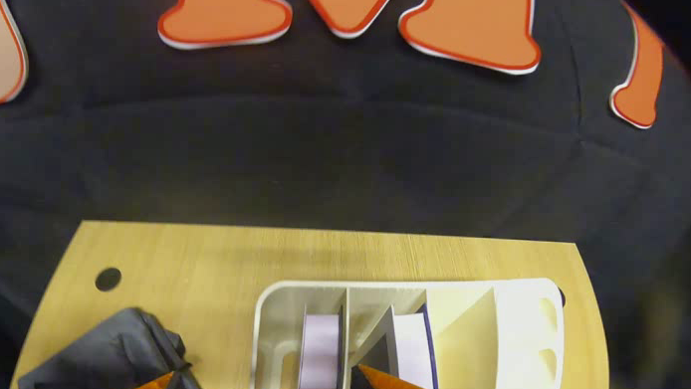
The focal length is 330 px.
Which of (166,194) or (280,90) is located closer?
(280,90)

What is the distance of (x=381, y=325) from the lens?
0.249m

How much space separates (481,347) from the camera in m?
0.307

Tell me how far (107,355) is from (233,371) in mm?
192

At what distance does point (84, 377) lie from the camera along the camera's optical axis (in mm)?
262

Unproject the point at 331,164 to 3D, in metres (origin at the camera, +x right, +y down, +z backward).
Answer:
(-0.017, -0.043, -0.409)

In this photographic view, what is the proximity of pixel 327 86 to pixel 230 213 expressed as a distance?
1.033 feet

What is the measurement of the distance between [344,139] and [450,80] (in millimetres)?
149

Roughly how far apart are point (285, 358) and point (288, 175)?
28.8cm

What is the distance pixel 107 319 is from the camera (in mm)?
346

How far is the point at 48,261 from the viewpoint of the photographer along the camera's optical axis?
55.8 centimetres

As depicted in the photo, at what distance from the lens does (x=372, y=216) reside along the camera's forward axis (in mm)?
524

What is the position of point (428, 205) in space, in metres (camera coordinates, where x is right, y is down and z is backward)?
(0.133, 0.015, -0.497)

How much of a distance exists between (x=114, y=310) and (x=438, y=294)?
20.03 inches

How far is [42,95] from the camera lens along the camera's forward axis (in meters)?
0.241

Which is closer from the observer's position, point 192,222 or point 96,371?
point 96,371

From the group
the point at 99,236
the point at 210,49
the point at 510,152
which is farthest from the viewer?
the point at 99,236

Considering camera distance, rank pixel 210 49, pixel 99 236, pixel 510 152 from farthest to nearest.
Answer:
1. pixel 99 236
2. pixel 510 152
3. pixel 210 49

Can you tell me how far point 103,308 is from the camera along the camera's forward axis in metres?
0.399

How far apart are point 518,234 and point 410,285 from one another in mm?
402

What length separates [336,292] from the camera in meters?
0.299

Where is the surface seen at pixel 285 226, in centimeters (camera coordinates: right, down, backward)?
(-10.6, 6.4, -55.5)

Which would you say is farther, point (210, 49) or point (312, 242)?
point (312, 242)
